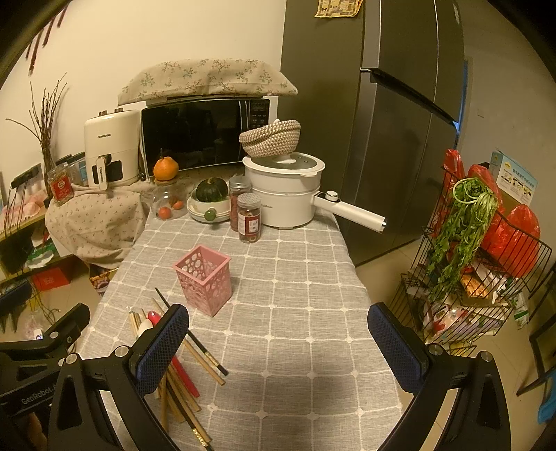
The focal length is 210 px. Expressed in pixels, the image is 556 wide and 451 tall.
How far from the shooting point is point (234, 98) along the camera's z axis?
0.57 meters

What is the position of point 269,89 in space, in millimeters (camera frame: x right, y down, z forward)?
(-32, -519, 578)

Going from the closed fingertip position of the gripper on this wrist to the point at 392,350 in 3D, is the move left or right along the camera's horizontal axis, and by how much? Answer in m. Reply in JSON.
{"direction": "right", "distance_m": 0.049}

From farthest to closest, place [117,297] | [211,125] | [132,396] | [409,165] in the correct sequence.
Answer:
1. [409,165]
2. [211,125]
3. [117,297]
4. [132,396]

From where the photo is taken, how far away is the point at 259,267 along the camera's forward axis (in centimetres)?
47.9

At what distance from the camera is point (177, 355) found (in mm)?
290

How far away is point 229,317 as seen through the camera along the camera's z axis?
36.8 centimetres

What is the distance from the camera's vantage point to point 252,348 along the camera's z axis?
0.32 m

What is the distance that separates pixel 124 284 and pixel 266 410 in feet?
1.29

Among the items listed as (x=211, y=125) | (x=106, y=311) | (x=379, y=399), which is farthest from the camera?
(x=211, y=125)

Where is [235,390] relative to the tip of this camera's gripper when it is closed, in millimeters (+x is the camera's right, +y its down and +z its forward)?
(-65, 179, 128)

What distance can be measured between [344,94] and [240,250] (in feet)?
1.94

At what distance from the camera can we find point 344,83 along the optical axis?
1.738 feet

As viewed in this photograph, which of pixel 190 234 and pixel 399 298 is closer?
pixel 190 234

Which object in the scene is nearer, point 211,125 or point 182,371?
point 182,371

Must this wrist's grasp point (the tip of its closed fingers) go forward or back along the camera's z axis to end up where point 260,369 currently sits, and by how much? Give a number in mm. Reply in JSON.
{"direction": "forward", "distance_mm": 162}

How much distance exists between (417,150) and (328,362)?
33.05 inches

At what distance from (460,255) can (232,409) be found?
1.512 ft

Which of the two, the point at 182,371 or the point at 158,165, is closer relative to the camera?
the point at 182,371

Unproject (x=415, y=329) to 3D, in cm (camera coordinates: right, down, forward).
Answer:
(37.0, 23.1, 46.1)

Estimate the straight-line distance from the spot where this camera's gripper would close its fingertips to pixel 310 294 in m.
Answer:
0.31

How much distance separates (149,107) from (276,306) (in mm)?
672

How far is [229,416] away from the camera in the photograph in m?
0.22

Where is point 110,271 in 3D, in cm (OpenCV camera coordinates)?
(-65.6, 10.7, 63.5)

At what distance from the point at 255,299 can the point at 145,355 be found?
1.152 feet

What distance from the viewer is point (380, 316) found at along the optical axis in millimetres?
92

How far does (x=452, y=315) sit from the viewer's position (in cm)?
35.2
